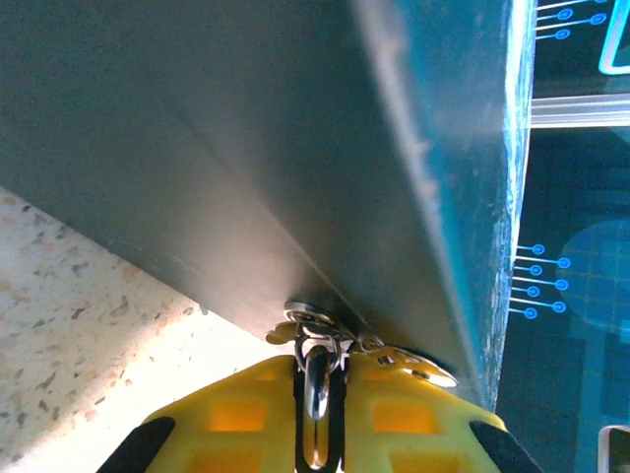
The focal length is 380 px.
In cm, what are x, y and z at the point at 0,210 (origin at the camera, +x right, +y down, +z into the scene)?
(-5.6, -0.5, 6.8)

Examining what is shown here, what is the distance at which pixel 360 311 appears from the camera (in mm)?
71

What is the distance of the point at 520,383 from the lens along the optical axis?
1.989 ft

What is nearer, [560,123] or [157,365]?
[157,365]

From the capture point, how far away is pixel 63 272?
0.078 metres

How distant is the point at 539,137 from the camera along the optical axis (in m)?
0.702

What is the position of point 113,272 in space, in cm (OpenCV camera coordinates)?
(-4.6, 0.8, 8.8)

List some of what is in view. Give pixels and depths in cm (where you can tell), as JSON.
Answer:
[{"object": "box", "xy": [295, 148]}, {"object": "key", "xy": [317, 389], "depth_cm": 7.0}]

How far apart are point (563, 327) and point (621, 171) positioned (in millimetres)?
276

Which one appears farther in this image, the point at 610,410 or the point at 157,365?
the point at 610,410

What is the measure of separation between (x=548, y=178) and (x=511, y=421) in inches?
16.32

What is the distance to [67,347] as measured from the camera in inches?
3.16

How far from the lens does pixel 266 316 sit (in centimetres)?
9.5

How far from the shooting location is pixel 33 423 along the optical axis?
7.6 cm

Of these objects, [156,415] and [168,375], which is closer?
[156,415]

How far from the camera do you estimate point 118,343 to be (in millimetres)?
90

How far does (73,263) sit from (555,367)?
27.40 inches

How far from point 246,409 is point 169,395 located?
0.047 metres
